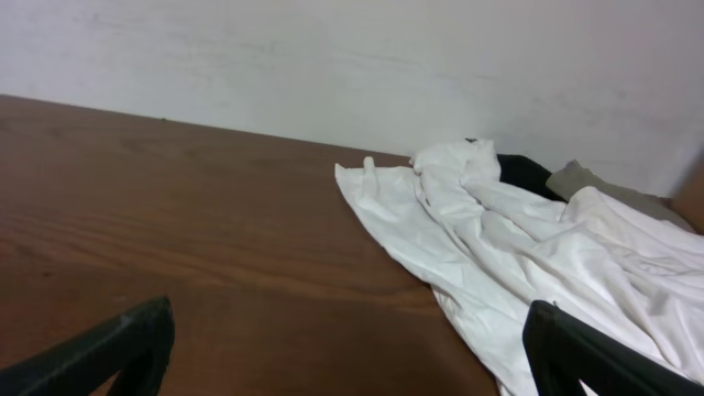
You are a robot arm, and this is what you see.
Distance from the fingertips to the clothes @ x=528, y=264: 10.6 inches.
